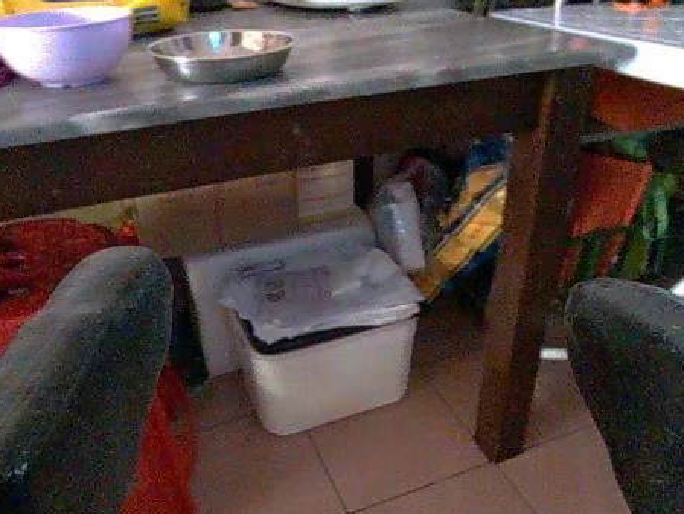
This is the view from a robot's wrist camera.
Which of these two is further from the camera: the point at column 259, row 234, the point at column 316, row 28? the point at column 259, row 234
Please tell me whether the point at column 431, row 200 or the point at column 214, row 154 is farther from the camera. the point at column 431, row 200
I'd like the distance from the camera to the point at column 332, row 398. Use cm. about 114.3 centimeters
Determine whether the point at column 125, row 86 is positioned farther from the camera than the point at column 299, row 281. Return a boolean. false
Can you measure the point at column 332, row 398 to the point at column 316, row 28 (cm)? about 64.8 centimeters
Distance of the point at column 299, row 281 relative to the point at column 259, row 234 (cm)? about 13.6 centimeters
